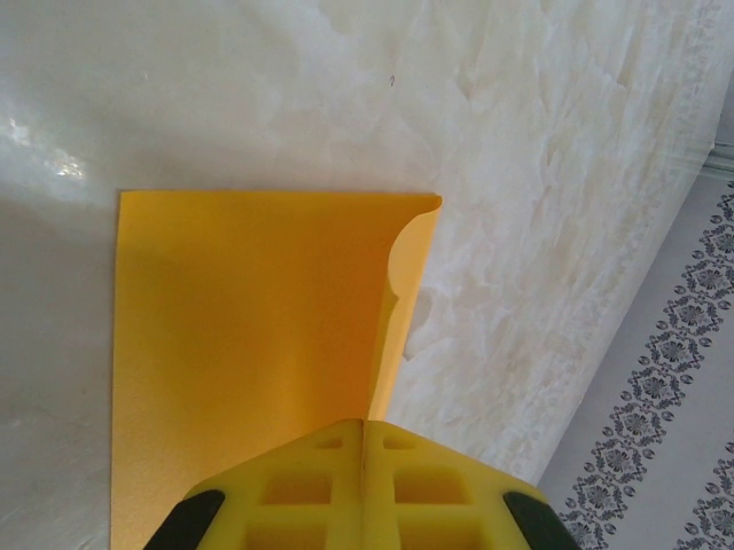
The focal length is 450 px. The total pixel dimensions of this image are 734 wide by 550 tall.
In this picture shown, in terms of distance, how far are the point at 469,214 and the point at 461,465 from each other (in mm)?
111

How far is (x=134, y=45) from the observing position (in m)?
0.066

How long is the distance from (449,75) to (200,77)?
0.075 m

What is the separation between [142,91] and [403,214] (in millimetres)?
79

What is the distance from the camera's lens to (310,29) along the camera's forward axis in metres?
0.087

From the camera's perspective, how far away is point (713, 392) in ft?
2.016

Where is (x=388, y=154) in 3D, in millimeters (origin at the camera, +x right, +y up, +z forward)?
(8, 33, 119)

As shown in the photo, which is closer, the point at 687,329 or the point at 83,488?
the point at 83,488

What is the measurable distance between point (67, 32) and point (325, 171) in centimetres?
5.5

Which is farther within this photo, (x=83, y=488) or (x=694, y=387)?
(x=694, y=387)

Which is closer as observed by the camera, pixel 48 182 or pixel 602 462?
pixel 48 182

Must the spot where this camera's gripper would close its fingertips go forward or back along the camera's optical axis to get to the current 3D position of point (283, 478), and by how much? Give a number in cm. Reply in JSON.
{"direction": "back", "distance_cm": 2.2}

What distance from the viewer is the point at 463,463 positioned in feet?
0.236

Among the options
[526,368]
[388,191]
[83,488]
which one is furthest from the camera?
[526,368]

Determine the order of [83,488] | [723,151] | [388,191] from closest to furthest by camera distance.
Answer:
[83,488] → [388,191] → [723,151]

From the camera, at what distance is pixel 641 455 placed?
2.077 feet

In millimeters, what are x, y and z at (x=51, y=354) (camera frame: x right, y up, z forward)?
(-51, -13, 74)

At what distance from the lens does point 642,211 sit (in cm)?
42.7

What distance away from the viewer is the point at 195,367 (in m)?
0.096

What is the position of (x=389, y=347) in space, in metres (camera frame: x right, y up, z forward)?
(0.010, -0.024, 0.156)

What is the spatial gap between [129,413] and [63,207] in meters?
0.043

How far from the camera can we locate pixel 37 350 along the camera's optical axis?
0.237 feet

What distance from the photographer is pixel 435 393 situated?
0.208m

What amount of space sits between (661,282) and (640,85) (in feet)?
1.718

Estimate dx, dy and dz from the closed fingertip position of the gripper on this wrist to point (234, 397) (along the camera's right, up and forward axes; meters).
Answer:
(-0.031, 0.006, 0.014)

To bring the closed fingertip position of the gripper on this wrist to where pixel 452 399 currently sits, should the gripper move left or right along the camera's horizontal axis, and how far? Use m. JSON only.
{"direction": "right", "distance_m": 0.046}

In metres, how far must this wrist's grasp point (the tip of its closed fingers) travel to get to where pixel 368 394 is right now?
0.062
